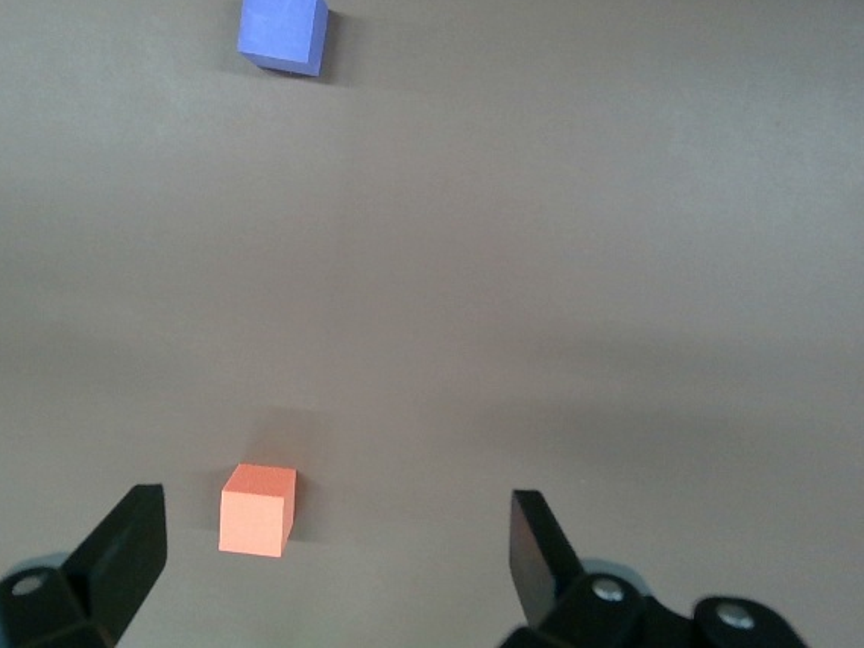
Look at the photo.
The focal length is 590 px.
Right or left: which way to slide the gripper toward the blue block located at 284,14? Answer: left
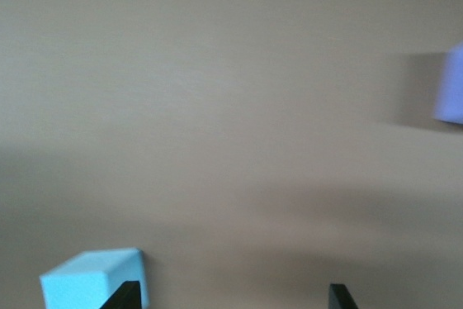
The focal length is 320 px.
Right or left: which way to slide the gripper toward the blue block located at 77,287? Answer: left
